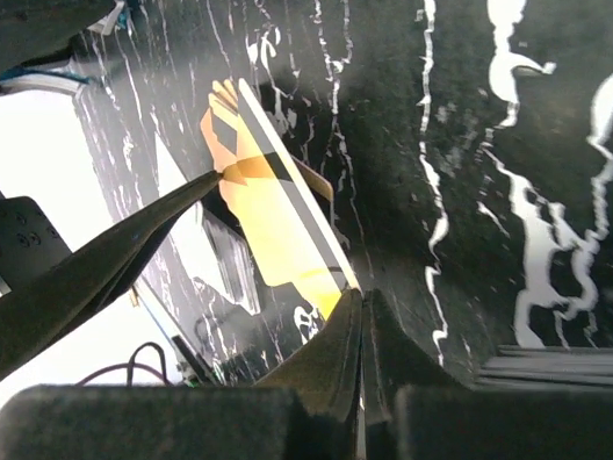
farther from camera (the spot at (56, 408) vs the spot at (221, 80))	spot at (221, 80)
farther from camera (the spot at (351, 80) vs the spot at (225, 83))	spot at (225, 83)
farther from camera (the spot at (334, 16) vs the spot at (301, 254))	spot at (301, 254)
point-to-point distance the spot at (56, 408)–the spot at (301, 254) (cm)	16
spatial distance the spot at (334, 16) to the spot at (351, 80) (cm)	2
